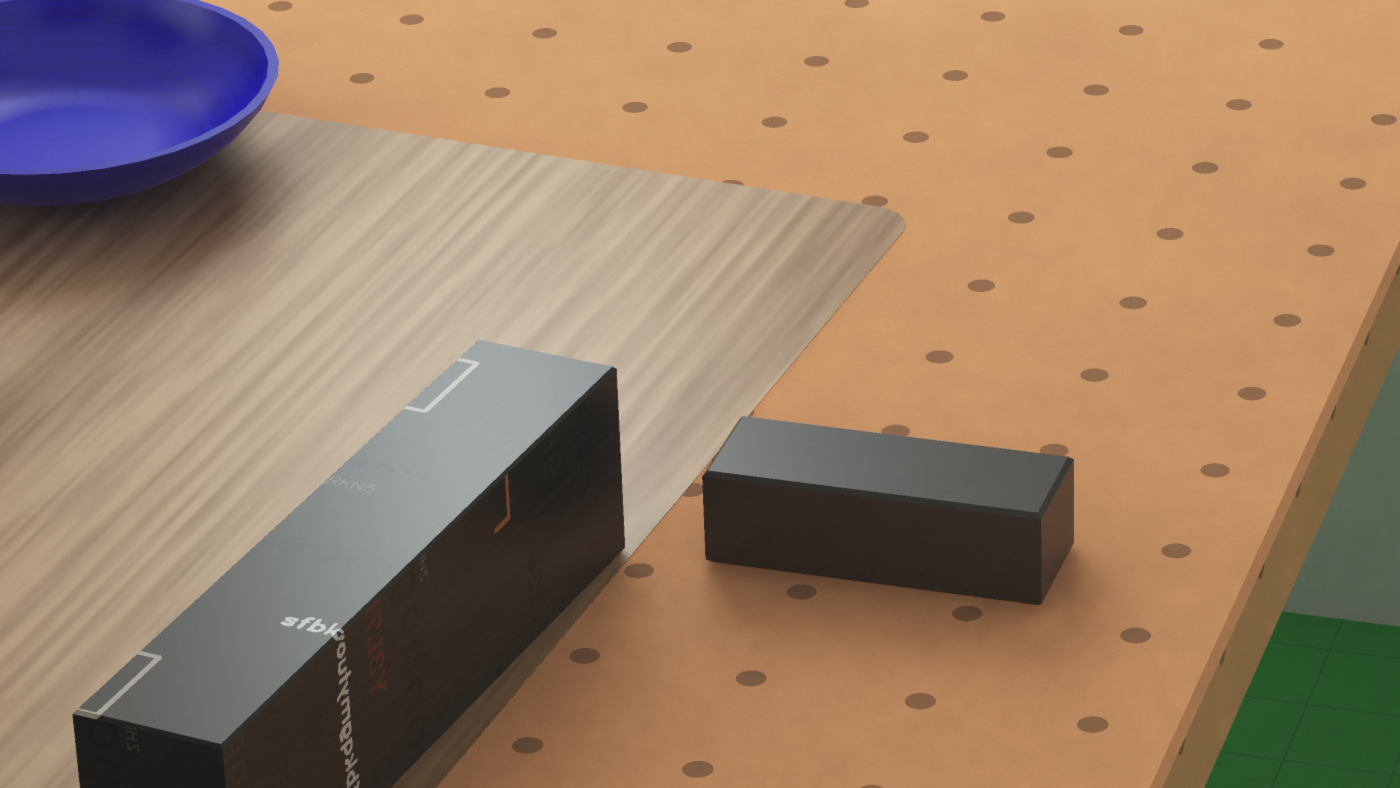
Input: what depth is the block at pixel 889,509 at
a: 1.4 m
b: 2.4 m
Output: a: 1.4 m
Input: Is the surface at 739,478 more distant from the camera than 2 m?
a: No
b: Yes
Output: a: No
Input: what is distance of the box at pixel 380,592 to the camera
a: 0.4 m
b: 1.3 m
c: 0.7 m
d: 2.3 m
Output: b: 1.3 m
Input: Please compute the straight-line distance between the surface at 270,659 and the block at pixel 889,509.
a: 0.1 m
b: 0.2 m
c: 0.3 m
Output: b: 0.2 m
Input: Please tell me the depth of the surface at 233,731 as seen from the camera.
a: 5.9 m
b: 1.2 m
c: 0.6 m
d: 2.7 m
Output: b: 1.2 m
